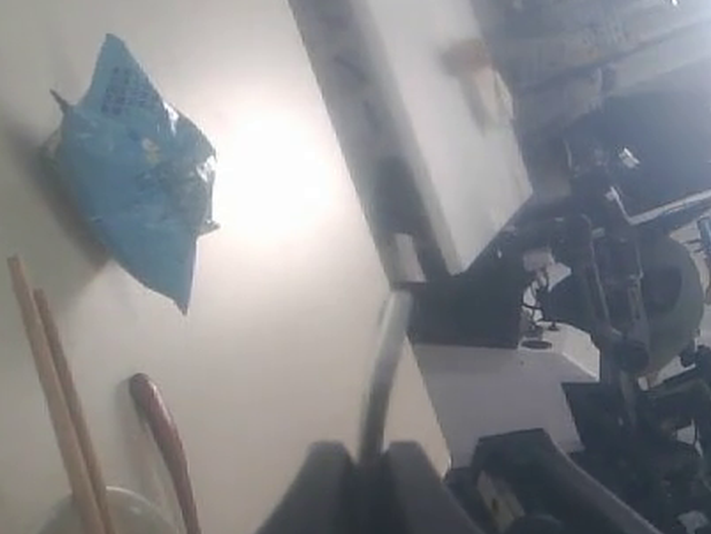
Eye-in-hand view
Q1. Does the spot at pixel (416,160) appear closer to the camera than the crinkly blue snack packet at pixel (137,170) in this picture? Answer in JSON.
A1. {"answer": false}

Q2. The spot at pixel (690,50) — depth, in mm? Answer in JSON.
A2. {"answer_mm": 3093}

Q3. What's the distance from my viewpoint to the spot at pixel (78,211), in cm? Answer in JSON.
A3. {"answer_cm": 46.8}

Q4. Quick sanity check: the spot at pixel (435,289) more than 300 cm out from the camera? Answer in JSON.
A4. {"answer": false}

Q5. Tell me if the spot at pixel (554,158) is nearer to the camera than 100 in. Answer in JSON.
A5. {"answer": true}

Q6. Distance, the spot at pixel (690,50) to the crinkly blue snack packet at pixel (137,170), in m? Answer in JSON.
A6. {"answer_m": 3.044}

